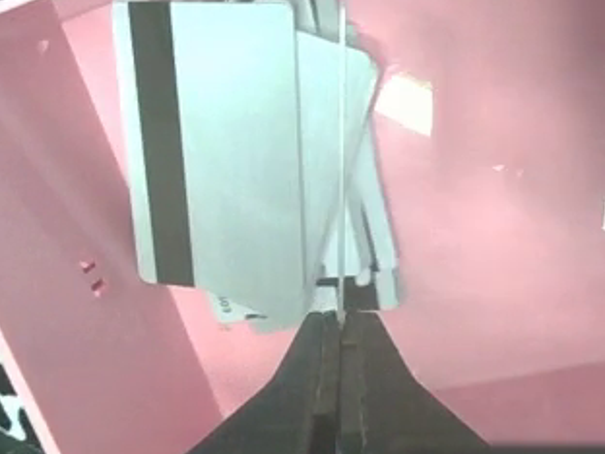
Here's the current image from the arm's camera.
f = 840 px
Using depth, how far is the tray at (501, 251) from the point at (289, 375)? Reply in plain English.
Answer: Straight-line distance, the tray at (501, 251) to the point at (289, 375): 14.7 cm.
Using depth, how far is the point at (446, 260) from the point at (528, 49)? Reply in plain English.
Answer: Straight-line distance, the point at (446, 260) to the point at (528, 49): 6.6 cm.
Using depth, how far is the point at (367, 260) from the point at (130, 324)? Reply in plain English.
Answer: Straight-line distance, the point at (367, 260) to the point at (130, 324): 7.4 cm.
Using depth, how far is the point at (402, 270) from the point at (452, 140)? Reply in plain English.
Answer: Straight-line distance, the point at (402, 270) to the point at (452, 140): 4.3 cm.
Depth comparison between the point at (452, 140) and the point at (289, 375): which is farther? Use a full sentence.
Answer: In terms of distance to the camera, between the point at (452, 140) and the point at (289, 375) the larger belongs to the point at (452, 140).
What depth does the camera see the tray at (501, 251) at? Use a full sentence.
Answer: The distance between the lens and the tray at (501, 251) is 24.2 cm.
